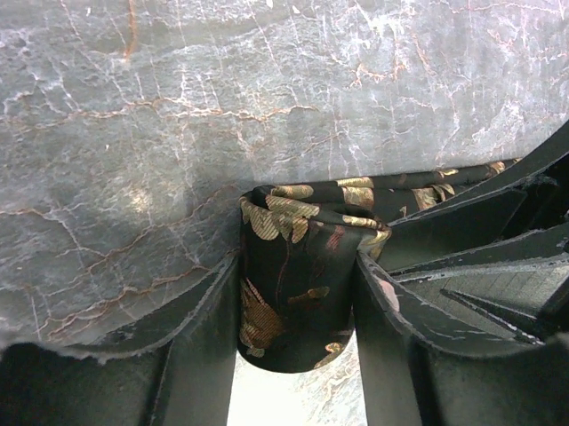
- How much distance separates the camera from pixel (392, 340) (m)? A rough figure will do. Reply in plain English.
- The scene depth at pixel (392, 340) is 0.08 m.
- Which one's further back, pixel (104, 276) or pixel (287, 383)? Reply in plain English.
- Out of pixel (104, 276) and pixel (287, 383), the one further from the camera is pixel (287, 383).
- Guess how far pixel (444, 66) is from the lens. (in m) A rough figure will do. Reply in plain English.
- Pixel (444, 66) appears at a camera distance of 0.24 m.
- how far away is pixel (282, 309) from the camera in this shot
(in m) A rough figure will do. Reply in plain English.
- Pixel (282, 309) lies at roughly 0.13 m from the camera.
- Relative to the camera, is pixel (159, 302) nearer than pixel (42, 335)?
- No.
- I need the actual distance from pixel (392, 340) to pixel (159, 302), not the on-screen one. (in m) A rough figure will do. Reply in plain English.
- The distance separating pixel (392, 340) and pixel (159, 302) is roughly 0.09 m.
